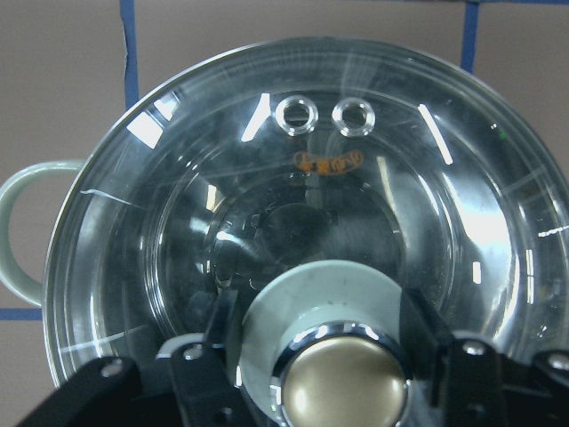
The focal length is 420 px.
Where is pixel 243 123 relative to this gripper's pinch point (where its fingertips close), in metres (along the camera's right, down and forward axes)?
(-0.032, -0.077, 0.020)

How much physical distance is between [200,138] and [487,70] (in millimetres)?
226

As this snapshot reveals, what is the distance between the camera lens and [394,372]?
126mm

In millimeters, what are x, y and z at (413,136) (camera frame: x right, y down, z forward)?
(53, -33, 181)

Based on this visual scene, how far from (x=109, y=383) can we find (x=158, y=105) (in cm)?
10.9

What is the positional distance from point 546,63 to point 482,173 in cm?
17.7

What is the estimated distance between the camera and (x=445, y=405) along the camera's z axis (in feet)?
0.26

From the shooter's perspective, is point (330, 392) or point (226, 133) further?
point (226, 133)

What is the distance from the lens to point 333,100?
6.82 inches

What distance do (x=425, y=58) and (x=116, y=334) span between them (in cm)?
17.5

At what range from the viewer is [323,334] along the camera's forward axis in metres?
0.13

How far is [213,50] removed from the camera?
293mm

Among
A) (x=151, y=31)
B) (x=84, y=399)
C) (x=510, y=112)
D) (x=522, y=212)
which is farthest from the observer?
(x=151, y=31)

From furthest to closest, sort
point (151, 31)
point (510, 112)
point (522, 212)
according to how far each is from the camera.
point (151, 31)
point (522, 212)
point (510, 112)

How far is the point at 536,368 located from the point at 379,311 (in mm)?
52

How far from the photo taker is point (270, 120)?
0.18 metres

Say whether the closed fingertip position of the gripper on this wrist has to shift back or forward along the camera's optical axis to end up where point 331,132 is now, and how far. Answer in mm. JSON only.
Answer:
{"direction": "forward", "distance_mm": 23}

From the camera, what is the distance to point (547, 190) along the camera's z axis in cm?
17.0

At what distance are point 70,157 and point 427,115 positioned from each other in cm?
25.5

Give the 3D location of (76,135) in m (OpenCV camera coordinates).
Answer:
(-0.156, -0.056, 0.302)

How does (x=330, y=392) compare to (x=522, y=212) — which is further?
(x=522, y=212)

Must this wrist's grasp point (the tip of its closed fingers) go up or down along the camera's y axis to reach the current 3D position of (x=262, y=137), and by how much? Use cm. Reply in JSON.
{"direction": "up", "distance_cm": 7.2}

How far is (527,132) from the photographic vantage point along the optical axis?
0.534 ft

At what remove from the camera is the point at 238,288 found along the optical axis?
0.606 ft

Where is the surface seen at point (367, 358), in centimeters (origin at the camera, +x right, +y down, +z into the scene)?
(2.3, 4.4, 12.6)

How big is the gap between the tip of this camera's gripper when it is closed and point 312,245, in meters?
0.04

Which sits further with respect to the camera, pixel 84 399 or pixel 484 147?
pixel 484 147
